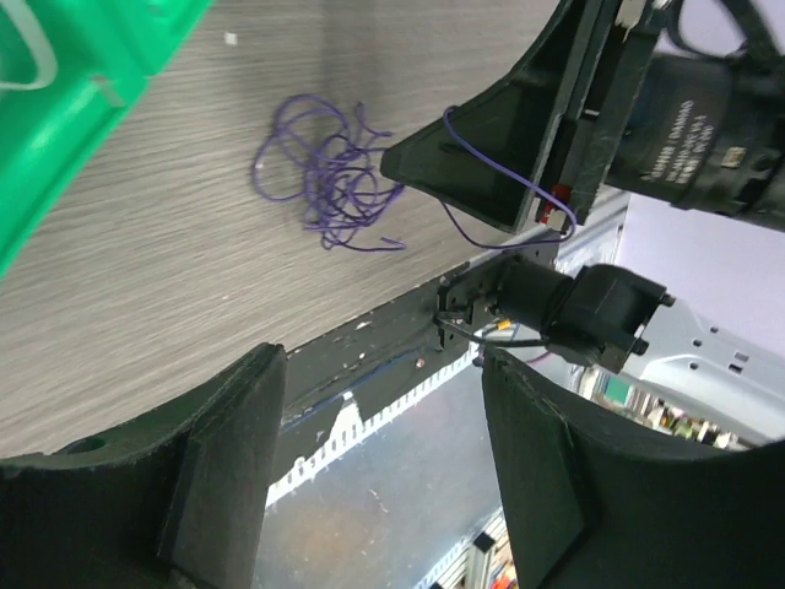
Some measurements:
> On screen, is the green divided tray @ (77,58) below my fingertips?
No.
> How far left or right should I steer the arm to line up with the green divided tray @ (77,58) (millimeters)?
Left: 94 millimeters.
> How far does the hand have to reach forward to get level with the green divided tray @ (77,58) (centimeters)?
7.0 centimeters.
